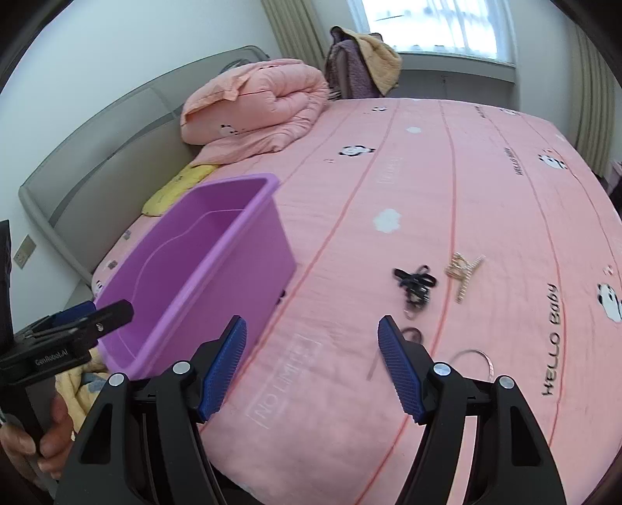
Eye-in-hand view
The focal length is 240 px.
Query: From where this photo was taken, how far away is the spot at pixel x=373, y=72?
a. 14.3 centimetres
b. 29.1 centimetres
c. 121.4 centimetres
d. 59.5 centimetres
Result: c
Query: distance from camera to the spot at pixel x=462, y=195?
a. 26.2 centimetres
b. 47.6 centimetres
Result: b
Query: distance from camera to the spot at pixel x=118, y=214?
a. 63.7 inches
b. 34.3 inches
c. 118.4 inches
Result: b
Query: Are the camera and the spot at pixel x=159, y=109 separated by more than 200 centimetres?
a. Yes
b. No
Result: b
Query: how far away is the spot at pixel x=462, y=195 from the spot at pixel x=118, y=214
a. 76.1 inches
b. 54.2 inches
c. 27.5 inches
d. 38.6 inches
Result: b
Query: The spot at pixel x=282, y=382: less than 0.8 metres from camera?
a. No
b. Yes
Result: b
